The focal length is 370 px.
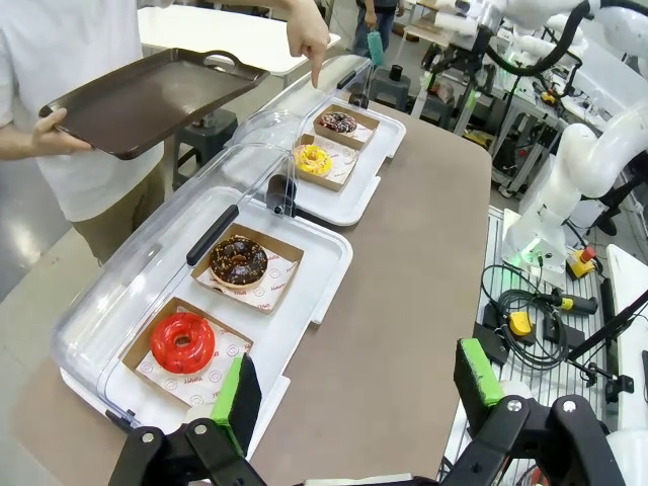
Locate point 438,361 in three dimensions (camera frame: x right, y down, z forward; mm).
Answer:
(189, 186, 560)

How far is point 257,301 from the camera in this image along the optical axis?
1.855 ft

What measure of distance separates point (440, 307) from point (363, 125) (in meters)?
0.546

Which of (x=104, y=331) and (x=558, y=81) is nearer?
(x=104, y=331)

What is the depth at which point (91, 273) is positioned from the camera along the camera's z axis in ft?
4.858

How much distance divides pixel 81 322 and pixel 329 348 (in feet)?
1.156

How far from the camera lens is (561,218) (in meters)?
0.822

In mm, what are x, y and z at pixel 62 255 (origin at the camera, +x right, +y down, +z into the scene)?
(-1294, 39, 1507)

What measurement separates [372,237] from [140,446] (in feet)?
2.110

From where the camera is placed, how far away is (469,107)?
212.1cm

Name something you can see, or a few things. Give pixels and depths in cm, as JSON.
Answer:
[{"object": "yellow donut", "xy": [312, 158], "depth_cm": 77.9}, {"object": "chocolate donut", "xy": [240, 259], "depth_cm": 57.4}, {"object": "red donut", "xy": [183, 341], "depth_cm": 48.5}]

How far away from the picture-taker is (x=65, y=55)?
1.519 feet

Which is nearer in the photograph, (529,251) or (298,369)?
(298,369)

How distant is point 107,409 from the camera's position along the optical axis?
0.376m

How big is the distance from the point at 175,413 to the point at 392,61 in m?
4.236

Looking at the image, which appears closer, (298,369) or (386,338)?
(298,369)

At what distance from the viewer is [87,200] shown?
28.35 inches

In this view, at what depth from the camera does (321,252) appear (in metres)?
0.645
